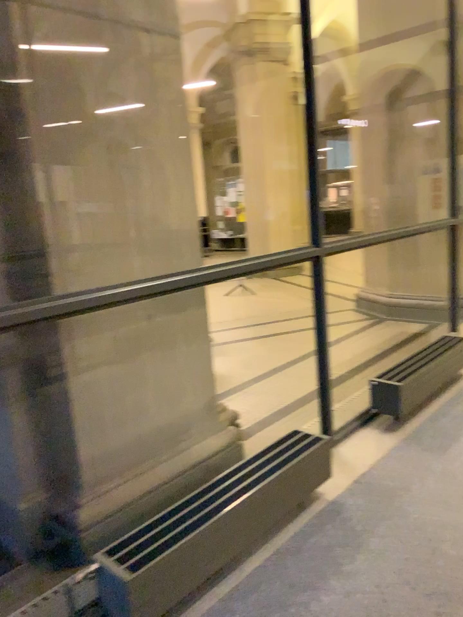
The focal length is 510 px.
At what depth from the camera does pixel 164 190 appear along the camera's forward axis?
2.51 m

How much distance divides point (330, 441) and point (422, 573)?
1106 millimetres

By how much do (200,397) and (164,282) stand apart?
3.27 ft

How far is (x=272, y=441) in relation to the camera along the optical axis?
3.13 meters

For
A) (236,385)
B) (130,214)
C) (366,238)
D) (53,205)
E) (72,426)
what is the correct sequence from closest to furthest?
(53,205)
(72,426)
(130,214)
(366,238)
(236,385)

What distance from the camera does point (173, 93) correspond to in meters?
2.50

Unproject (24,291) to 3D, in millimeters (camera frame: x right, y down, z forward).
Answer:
(-835, -41, 2070)

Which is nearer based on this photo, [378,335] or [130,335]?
[130,335]

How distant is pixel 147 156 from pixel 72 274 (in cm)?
68

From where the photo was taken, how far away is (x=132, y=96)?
2.33 meters

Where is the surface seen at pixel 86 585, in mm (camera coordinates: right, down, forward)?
(-466, 922, 1660)

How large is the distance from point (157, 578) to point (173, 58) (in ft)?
7.38

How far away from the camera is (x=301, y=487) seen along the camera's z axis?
2.47 metres

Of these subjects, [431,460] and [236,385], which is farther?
[236,385]

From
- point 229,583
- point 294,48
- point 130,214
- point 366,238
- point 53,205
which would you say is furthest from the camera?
point 366,238

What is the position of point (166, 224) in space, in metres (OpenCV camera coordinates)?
(-0.32, -0.38, 2.53)

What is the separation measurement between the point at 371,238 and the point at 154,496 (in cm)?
197

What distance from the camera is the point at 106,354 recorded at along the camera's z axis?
91.4 inches

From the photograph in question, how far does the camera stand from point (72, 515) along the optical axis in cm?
217

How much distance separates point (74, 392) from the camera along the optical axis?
7.34ft

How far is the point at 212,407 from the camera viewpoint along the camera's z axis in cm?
297

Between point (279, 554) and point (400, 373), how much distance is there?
164cm

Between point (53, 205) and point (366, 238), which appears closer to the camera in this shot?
point (53, 205)
